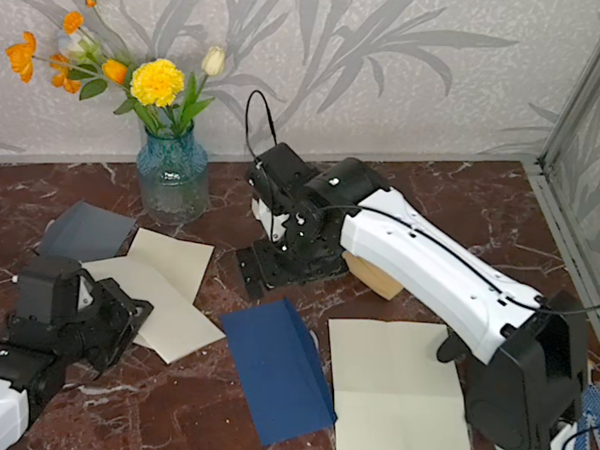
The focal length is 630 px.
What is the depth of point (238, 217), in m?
1.147
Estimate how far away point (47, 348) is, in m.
0.648
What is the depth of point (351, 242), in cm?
61.3
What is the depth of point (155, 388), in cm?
93.3
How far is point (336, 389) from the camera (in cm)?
91.8
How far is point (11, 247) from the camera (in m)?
1.104
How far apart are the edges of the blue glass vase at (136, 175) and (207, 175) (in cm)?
12.0
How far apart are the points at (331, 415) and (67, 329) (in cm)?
42.0
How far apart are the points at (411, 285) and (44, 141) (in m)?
0.873
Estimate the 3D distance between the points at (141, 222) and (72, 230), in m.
0.122
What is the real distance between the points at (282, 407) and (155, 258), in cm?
33.6
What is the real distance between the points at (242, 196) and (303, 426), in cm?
44.3
